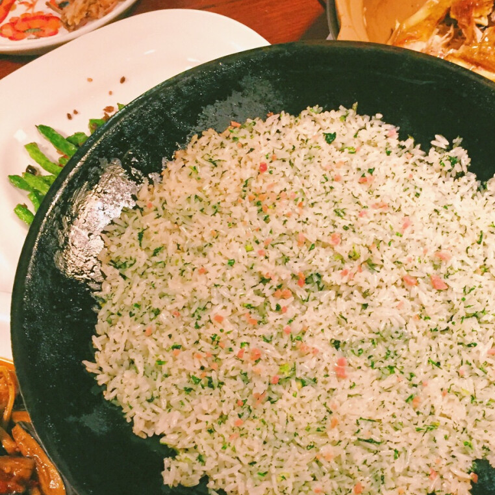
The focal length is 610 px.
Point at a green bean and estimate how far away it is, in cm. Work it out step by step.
Position in the image: (57, 140)
Opposite edges: (37, 125), (74, 152)
Size in the image = sqrt((74 - 37)**2 + (152 - 125)**2) = 46 px
True size ~ 3.0 cm
Depth = focal length * true size / size in the image = 610 * 3.0 / 46 = 39.8 cm
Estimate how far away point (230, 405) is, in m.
0.280
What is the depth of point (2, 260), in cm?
38.0
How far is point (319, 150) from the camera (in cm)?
32.7
